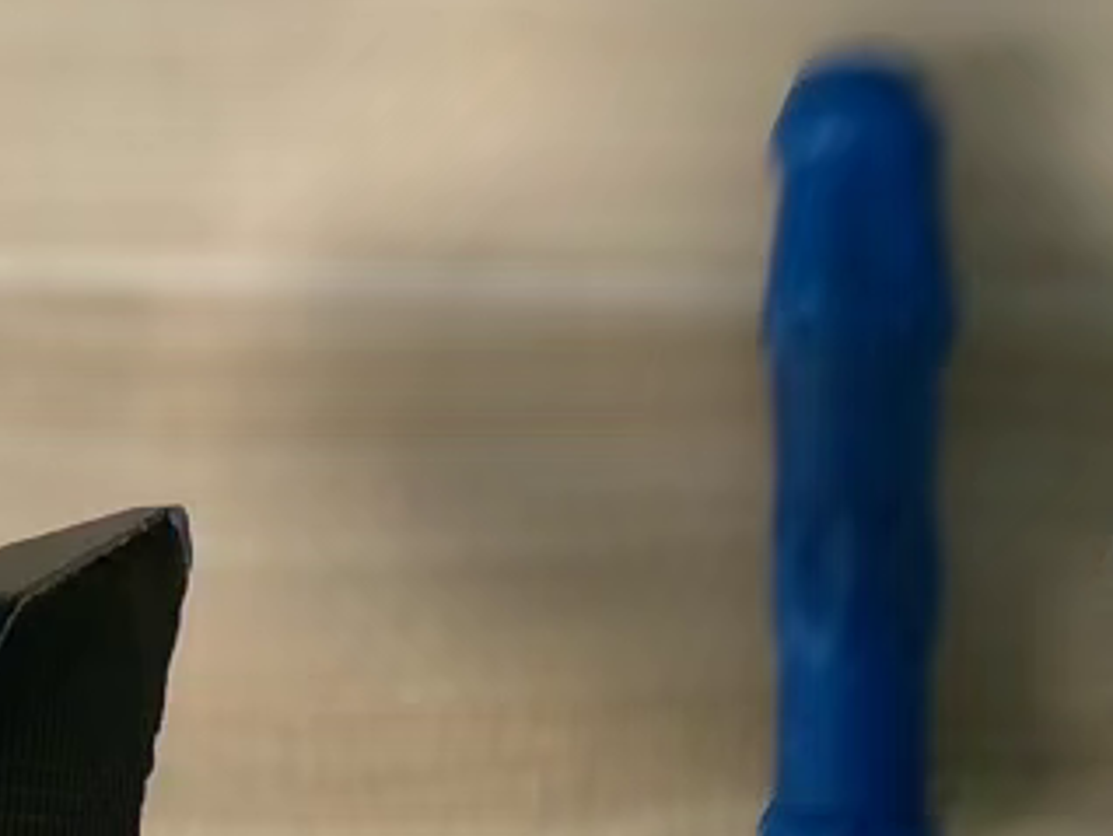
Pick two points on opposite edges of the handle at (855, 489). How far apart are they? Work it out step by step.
Actual span ≈ 1.6 cm
Edges: (773, 489), (934, 490)
Span in the image = √((934 - 773)² + (490 - 489)²) = 161 px
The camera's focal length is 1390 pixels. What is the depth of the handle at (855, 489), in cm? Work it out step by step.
Distance from the camera = focal length · actual span / span in the image = 1390 · 1.6 / 161 = 13.8 cm
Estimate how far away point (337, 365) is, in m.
0.159
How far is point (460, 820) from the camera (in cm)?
14.6
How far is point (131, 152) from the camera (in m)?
0.167
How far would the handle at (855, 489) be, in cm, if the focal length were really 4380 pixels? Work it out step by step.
Distance from the camera = focal length · actual span / span in the image = 4380 · 1.6 / 161 = 43.5 cm
